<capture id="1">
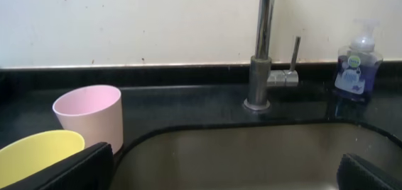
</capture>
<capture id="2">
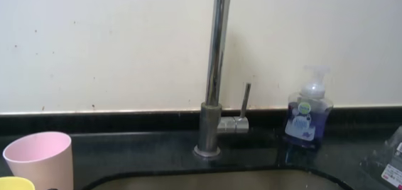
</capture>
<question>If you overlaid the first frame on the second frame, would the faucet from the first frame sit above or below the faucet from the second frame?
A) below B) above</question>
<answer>B)</answer>
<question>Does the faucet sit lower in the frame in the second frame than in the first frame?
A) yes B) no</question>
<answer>A)</answer>
